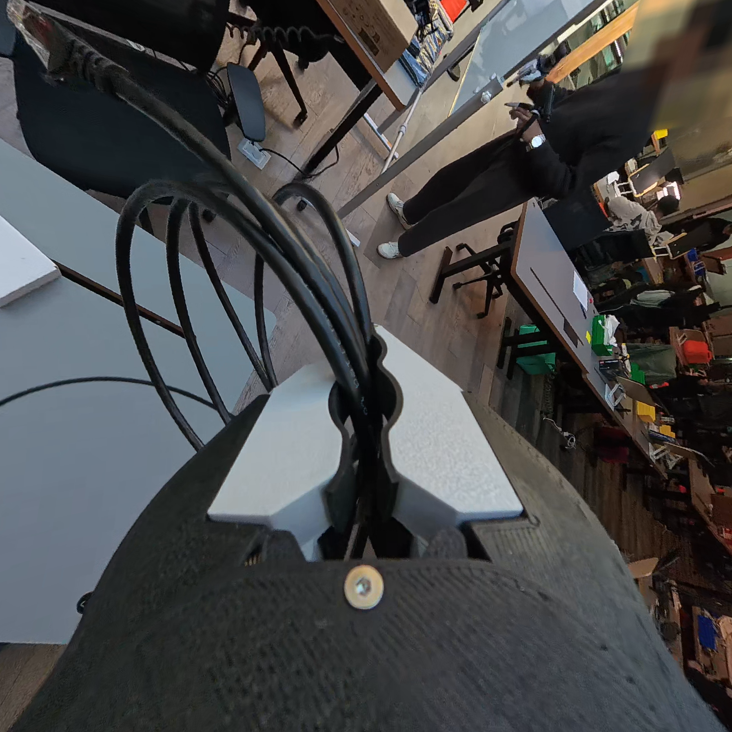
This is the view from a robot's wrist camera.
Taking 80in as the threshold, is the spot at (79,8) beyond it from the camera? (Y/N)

N

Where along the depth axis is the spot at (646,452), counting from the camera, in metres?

3.371m

